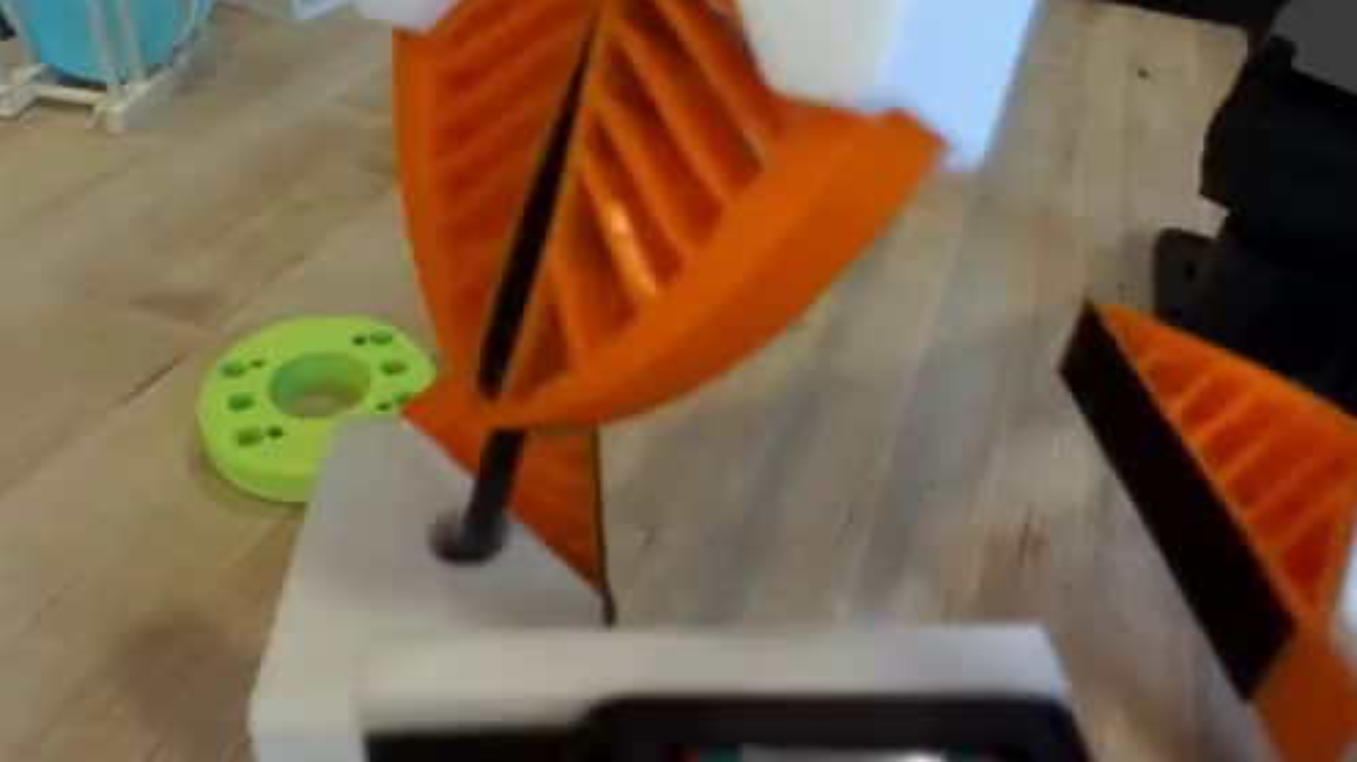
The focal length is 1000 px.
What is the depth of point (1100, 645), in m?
0.34
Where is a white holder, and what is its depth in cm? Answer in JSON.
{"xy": [28, 83], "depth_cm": 58.8}
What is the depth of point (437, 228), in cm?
15.9
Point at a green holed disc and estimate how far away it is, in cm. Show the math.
Position in the image: (311, 371)
Endpoints: (218, 471), (379, 321)
Size in pixels = √((379 − 218)² + (471 − 321)²) = 220 px
Actual size ≈ 8.9 cm
Distance = focal length × actual size / size in pixels = 1000 × 8.9 / 220 = 40.5 cm
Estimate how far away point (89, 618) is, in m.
0.32
